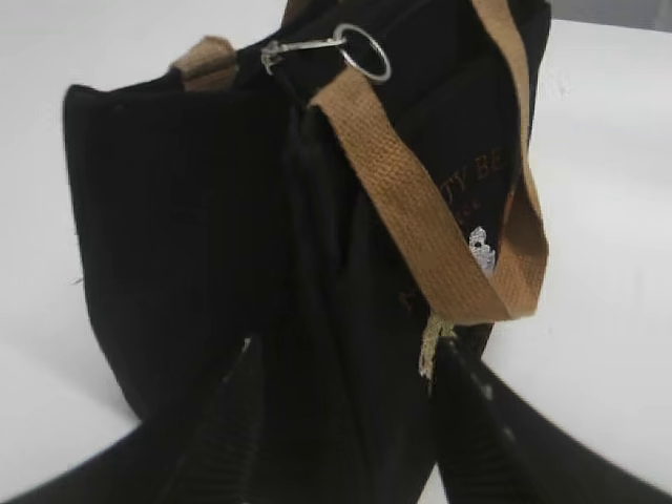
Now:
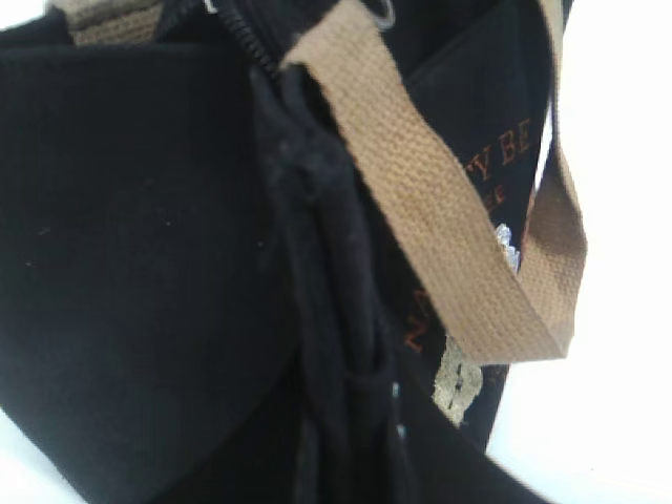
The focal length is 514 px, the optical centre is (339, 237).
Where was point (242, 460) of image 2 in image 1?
on the gripper
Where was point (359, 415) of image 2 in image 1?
on the gripper
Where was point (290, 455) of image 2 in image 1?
on the gripper
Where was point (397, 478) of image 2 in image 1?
on the gripper
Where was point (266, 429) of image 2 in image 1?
on the gripper
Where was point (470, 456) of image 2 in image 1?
on the gripper
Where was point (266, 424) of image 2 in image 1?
on the gripper
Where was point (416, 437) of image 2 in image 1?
on the gripper
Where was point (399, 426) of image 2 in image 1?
on the gripper
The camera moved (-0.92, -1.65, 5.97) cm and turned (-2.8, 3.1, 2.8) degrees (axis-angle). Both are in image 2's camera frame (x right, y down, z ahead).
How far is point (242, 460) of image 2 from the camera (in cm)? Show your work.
In image 1: it moves with the camera, so can't triangulate
Depth by eye ≈ 7.0 cm
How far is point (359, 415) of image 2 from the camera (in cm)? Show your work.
In image 1: it moves with the camera, so can't triangulate
Depth by eye ≈ 8.8 cm
